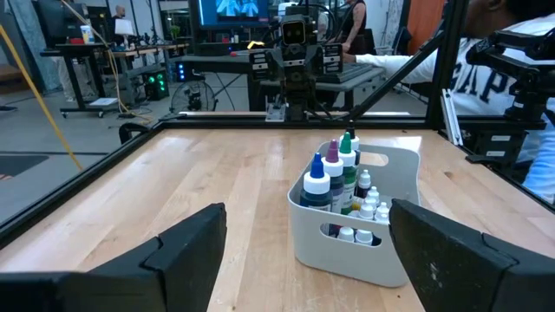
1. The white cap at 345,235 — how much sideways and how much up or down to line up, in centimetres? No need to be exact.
5 centimeters to the right, 11 centimeters down
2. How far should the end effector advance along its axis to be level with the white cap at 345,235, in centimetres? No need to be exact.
14 centimeters
